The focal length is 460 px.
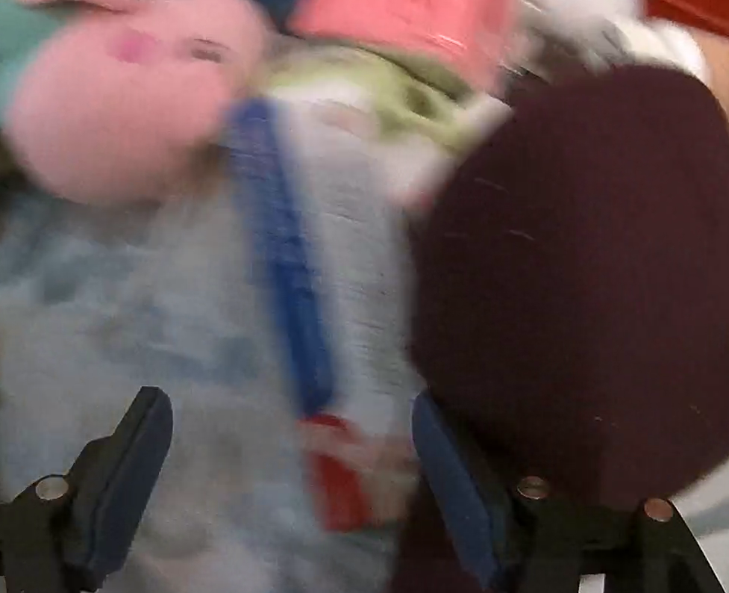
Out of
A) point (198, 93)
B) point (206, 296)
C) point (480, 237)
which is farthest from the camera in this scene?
point (206, 296)

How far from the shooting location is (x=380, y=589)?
0.137m

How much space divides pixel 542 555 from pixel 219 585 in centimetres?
12.4

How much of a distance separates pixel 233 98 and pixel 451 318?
116mm

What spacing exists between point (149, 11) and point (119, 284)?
119 mm

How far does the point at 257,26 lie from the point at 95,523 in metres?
0.203

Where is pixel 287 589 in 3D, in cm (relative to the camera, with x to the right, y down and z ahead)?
(-2.3, 10.3, 13.6)

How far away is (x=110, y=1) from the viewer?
0.436 ft

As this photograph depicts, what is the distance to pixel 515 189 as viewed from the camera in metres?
0.093

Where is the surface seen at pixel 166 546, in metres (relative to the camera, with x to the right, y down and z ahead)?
(-0.069, 0.093, 0.139)

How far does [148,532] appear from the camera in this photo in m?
0.141

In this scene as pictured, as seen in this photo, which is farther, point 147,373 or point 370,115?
point 147,373

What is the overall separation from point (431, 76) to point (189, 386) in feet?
0.486

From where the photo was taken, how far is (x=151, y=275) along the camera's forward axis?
0.589 feet

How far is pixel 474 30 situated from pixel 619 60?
66 mm

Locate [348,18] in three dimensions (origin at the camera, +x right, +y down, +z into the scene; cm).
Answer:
(-0.3, -11.2, 16.3)

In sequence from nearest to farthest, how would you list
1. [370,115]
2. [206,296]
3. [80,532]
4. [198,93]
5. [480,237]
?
[80,532] < [480,237] < [370,115] < [198,93] < [206,296]

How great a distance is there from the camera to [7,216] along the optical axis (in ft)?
0.618

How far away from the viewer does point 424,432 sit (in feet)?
0.349

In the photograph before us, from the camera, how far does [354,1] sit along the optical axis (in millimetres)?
160

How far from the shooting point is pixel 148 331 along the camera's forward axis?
6.71 inches

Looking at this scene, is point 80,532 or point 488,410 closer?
point 80,532

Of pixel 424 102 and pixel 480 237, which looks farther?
pixel 424 102
